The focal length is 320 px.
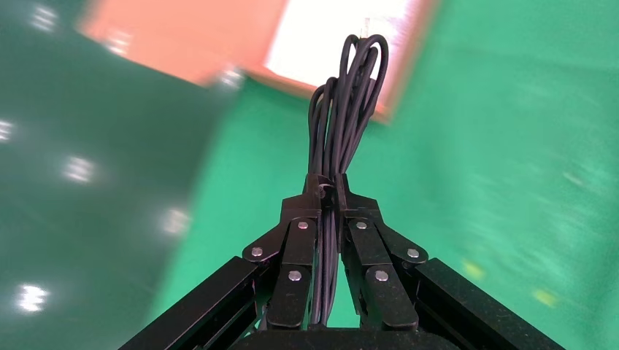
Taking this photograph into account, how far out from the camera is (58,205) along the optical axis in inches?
18.74

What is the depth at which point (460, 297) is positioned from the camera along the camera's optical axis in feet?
0.285

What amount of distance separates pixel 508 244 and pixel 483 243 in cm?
2.2

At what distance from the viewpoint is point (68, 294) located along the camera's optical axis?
1.510ft

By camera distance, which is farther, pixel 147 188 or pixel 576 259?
pixel 147 188

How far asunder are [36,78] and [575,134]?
0.731 m

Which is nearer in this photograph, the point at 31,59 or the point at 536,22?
the point at 536,22

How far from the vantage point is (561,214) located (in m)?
0.293

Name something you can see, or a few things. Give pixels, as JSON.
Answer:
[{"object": "data cable", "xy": [350, 95]}, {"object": "box", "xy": [182, 44]}]

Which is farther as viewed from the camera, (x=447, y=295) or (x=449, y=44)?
(x=449, y=44)

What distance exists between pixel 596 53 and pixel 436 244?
0.234 metres

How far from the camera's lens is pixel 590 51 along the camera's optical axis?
29.8 centimetres

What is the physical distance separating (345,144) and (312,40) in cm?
26.6

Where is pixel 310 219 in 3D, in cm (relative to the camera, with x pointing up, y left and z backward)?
(-1.6, 0.0, -12.6)

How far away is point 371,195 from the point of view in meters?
0.348

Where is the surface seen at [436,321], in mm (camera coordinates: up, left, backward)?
(-43, -38, -95)

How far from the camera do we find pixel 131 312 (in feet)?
1.400

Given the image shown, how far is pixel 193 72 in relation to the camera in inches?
16.35
